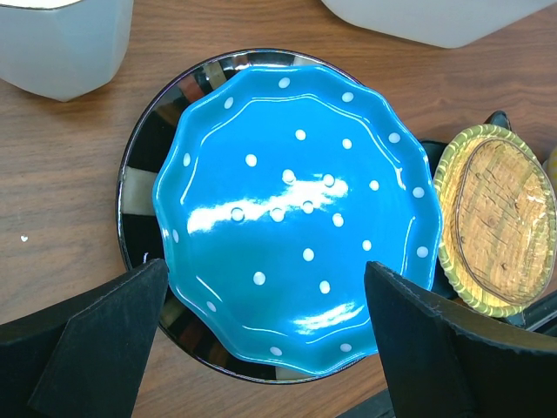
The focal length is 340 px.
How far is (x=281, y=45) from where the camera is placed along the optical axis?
28.5 centimetres

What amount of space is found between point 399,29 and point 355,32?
0.135 feet

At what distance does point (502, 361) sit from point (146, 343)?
113mm

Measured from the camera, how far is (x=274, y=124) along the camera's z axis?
0.227m

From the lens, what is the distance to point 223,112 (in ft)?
0.690

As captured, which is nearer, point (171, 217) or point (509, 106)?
point (171, 217)

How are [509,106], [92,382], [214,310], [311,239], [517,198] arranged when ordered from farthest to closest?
[509,106], [517,198], [311,239], [214,310], [92,382]

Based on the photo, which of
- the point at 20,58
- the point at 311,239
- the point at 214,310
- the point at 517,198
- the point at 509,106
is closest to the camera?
the point at 20,58

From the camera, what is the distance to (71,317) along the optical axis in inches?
3.26

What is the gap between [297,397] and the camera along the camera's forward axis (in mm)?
264

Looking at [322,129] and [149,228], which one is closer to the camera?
[149,228]

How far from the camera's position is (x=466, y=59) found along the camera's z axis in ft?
1.285

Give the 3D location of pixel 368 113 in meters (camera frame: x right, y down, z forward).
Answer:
(0.062, -0.072, 0.249)

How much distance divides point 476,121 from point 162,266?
1.283ft

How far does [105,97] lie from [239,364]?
7.55 inches

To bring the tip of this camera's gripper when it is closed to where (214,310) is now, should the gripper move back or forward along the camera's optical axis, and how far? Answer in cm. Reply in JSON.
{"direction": "forward", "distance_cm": 4.0}

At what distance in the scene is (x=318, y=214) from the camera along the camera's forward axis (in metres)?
0.230

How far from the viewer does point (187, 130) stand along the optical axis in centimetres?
19.3

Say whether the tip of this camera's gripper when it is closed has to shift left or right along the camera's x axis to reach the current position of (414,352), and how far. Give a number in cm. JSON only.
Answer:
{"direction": "right", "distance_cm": 4.4}

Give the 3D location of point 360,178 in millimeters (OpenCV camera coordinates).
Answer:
(55, -24, 245)

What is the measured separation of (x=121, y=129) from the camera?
0.742 ft

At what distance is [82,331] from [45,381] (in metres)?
0.014

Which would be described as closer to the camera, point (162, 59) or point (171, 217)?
point (171, 217)

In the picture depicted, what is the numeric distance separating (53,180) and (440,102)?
1.194 feet

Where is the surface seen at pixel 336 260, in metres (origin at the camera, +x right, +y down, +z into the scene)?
(0.035, 0.033, 0.229)

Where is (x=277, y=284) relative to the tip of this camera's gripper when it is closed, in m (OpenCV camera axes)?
(0.004, 0.021, 0.063)

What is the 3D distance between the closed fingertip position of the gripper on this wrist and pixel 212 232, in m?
0.064
